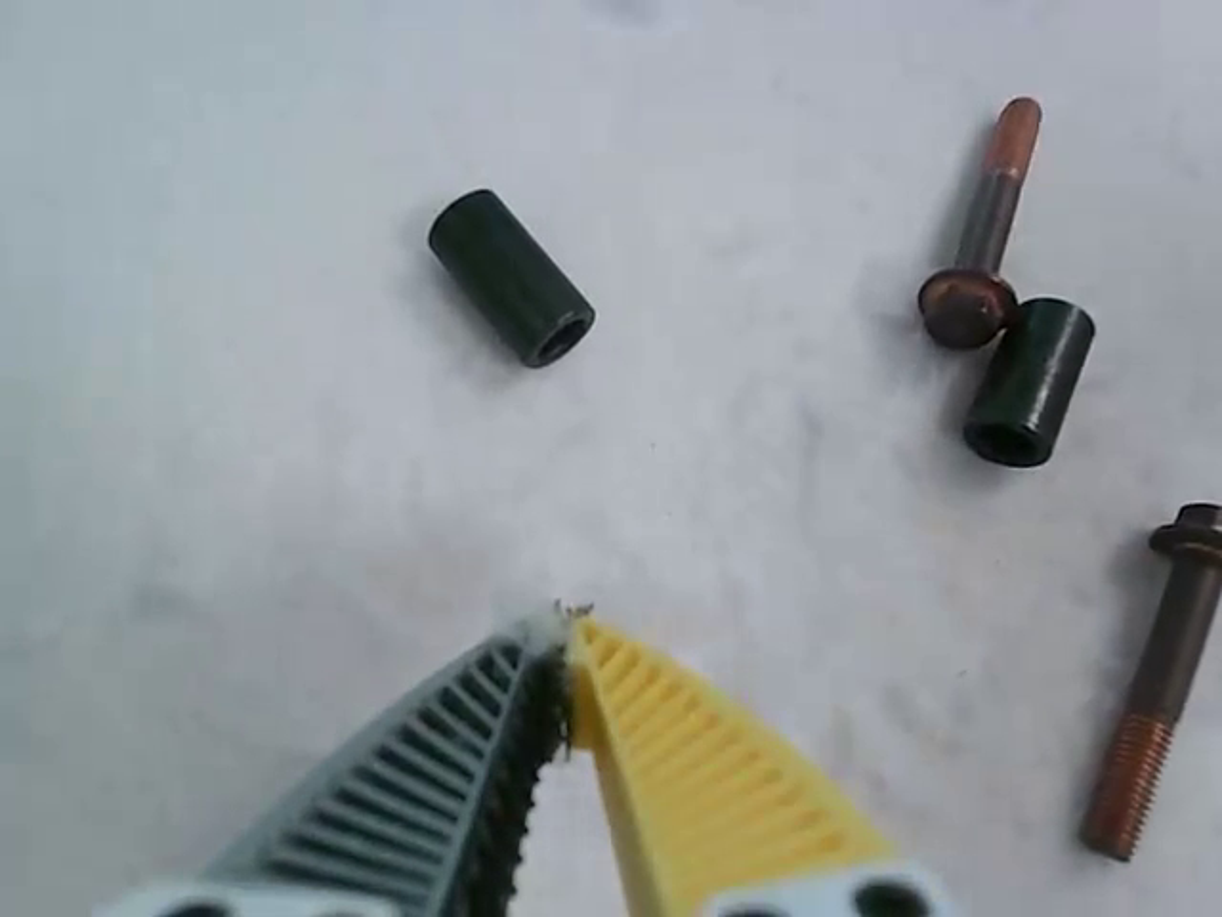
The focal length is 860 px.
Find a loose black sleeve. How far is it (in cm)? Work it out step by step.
Location: (510, 277)
Endpoints: (447, 206), (570, 350)
Apparent span = √((570 − 447)² + (350 − 206)²) = 189 px
Real span ≈ 3.9 cm
Distance from the camera = focal length × real span ÷ apparent span = 860 × 3.9 ÷ 189 = 17.7 cm
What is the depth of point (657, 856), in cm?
8.4
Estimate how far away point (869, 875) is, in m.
0.077
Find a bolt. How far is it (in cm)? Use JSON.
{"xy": [991, 213], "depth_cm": 20.4}
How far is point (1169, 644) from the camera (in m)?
0.175
